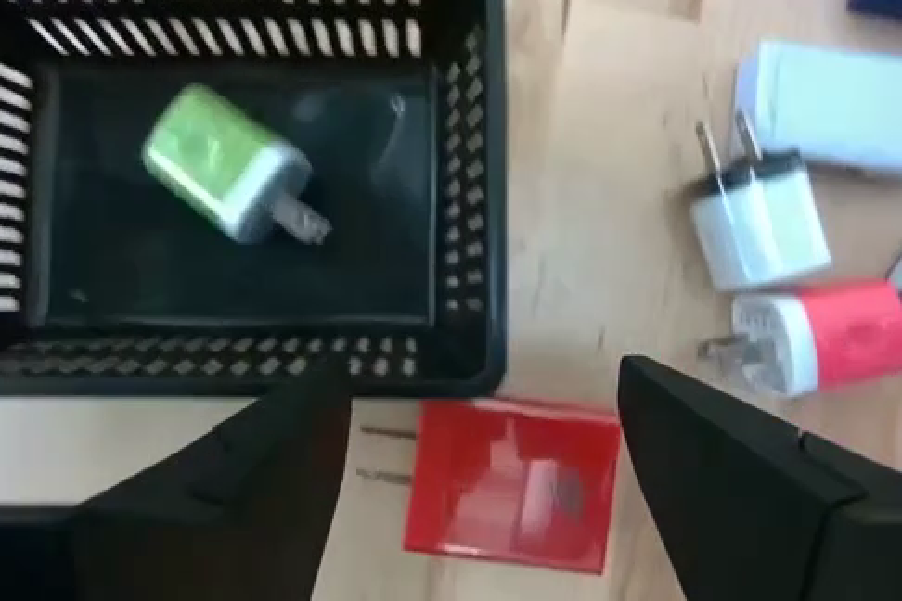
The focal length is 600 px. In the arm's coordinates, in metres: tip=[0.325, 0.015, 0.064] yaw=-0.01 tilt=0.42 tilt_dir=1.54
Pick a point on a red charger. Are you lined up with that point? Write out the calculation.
Red charger: pixel (509, 483)
Spot straight below the gripper: (480, 366)
Error right in the picture ≈ 0.009 m
Error up in the picture ≈ -0.033 m
Picture right, in the arm's axes = (cos(yaw), sin(yaw)) = (cos(-0.01), sin(-0.01)) = (1.000, -0.010)
Picture up, in the arm's axes = (-sin(yaw), cos(yaw)) = (0.010, 1.000)
Move = error right × picture right + error up × picture up = 0.009 × (1.000, -0.010) + (-0.033) × (0.010, 1.000) = (0.009, -0.033) m
Target = tip + move = (0.325, 0.015) + (0.009, -0.033) = (0.334, -0.018) m
Distance to move = √(0.009² + (-0.033)²) = 0.034 m
Lined up (within 0.02 m)? 0.034 ≥ 0.02, so no
